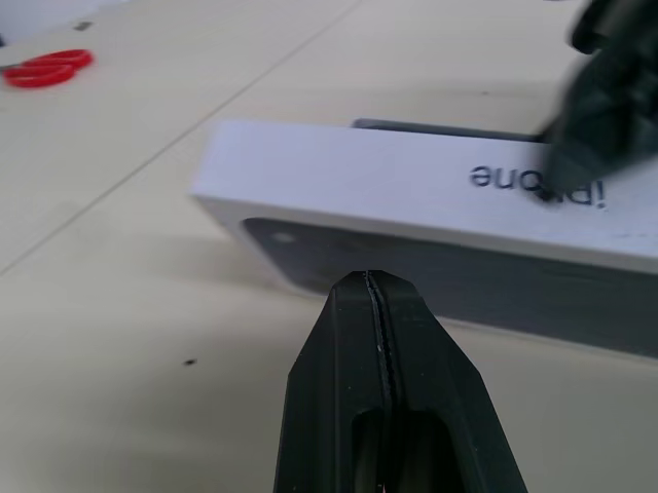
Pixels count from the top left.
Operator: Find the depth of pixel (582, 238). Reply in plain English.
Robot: The scene depth at pixel (582, 238) is 9.5cm.
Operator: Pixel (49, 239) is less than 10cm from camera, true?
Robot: no
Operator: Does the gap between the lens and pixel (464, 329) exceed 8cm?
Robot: yes
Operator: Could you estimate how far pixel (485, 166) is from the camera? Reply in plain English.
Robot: The depth of pixel (485, 166) is 10.2cm.
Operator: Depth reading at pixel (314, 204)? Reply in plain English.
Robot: Pixel (314, 204) appears at a camera distance of 10.9cm.
